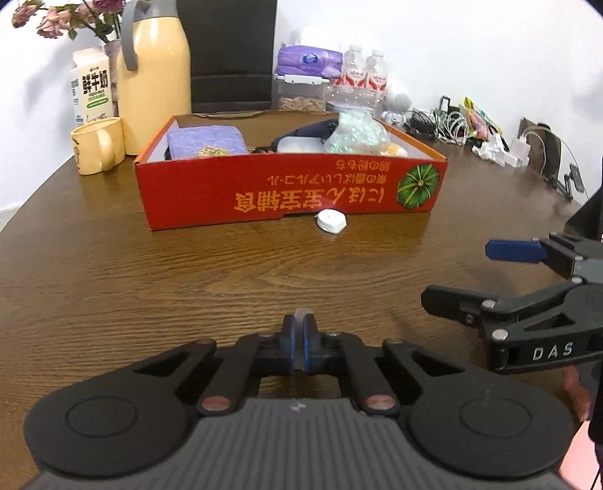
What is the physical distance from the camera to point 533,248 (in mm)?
171

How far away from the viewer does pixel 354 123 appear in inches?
9.84

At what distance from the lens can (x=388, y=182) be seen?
11.03 inches

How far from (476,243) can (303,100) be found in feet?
1.511

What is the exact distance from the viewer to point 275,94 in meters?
0.568

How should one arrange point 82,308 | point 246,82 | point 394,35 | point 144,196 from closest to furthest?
point 82,308 → point 144,196 → point 246,82 → point 394,35

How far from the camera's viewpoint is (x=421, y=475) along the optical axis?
35mm

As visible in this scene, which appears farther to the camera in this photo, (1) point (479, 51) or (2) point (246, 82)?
(1) point (479, 51)

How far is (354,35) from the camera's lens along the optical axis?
1.884ft

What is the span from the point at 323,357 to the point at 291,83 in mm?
581

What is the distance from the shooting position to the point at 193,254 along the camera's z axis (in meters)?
0.228

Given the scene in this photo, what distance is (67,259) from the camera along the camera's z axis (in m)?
0.206

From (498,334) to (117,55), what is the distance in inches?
27.12

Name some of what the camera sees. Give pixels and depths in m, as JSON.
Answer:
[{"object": "yellow thermos jug", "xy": [155, 75], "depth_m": 0.346}, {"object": "black paper bag", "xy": [230, 53], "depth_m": 0.468}, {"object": "shiny crinkled bag", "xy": [356, 134], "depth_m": 0.247}, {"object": "red cardboard box", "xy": [290, 192], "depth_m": 0.261}, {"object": "purple cloth", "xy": [205, 140], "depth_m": 0.314}, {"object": "milk carton", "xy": [91, 89], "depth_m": 0.367}]

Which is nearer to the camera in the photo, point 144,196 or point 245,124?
point 144,196

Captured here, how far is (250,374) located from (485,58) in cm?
113.7

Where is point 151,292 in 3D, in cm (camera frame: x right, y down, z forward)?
(-11.2, 3.1, 19.0)

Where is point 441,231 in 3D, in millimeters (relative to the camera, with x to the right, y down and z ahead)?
(163, -23, 294)
